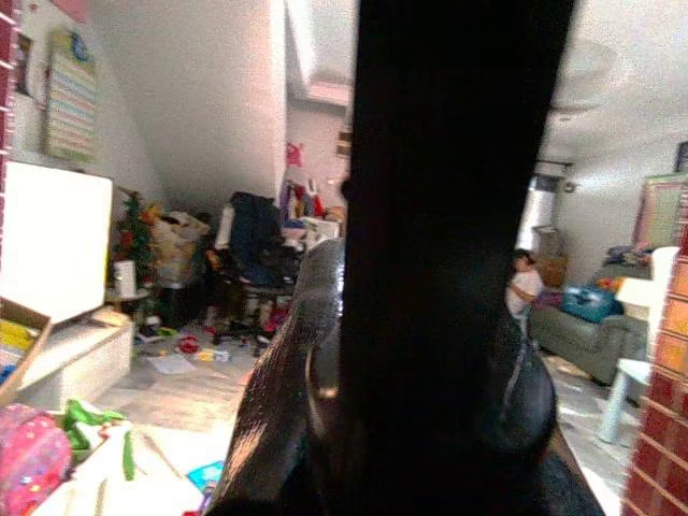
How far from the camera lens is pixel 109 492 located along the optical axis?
1.048m

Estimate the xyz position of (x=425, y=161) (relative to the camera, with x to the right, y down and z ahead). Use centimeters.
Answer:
(0.9, -1.1, 5.3)

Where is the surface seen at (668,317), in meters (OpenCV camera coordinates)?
(0.448, 0.088, 0.607)

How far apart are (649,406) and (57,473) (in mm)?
1029

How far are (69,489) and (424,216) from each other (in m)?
1.087

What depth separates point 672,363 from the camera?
58.1cm

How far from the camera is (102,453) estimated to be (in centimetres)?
96.9

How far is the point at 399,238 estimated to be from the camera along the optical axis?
55 millimetres

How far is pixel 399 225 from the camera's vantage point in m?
0.055

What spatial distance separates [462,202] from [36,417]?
42.00 inches

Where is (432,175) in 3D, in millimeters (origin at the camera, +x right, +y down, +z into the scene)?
(10, -10, 53)

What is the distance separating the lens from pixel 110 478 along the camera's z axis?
1037 mm

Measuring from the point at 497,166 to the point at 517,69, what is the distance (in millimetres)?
11

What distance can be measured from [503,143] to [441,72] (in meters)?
0.011

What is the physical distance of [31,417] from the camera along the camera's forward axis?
2.791ft

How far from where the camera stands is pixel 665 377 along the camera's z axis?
58.7cm

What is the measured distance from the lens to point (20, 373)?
93.3 cm
